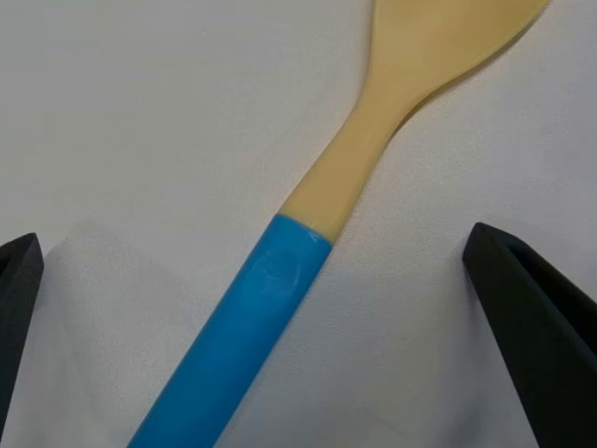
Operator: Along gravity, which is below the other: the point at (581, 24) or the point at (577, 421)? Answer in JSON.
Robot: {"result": "point at (581, 24)"}
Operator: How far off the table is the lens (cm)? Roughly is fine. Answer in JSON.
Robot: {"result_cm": 12}
